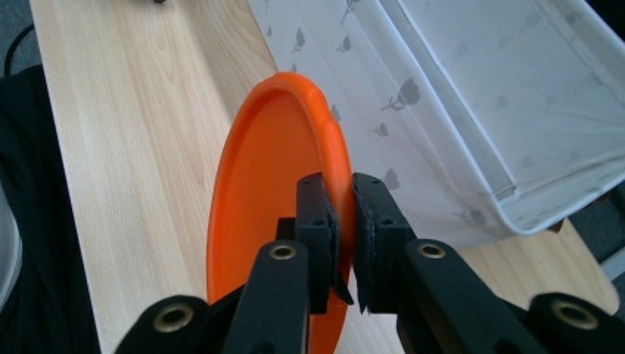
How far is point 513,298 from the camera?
393 millimetres

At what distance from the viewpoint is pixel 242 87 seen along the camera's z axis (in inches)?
16.13

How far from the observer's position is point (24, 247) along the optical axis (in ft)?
1.07

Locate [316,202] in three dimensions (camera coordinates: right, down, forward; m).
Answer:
(0.001, 0.007, 0.090)

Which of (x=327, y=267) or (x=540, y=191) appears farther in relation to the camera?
(x=540, y=191)

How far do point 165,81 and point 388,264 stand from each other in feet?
1.27

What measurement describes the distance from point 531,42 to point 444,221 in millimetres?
318

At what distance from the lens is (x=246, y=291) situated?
59 millimetres

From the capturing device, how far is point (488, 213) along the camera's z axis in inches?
7.91

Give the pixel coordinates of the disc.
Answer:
(273, 214)

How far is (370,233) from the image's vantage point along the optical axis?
79 millimetres

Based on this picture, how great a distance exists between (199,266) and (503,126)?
0.44 metres

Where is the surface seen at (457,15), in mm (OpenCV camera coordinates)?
(219, -242, 478)

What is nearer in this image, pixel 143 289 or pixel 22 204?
pixel 143 289

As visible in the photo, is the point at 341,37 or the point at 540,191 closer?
the point at 341,37

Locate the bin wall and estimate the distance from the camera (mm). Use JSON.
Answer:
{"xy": [411, 139], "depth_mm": 238}

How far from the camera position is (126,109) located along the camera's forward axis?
1.175 feet

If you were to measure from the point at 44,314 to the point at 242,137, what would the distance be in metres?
0.29

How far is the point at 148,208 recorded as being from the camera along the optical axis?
32.5cm
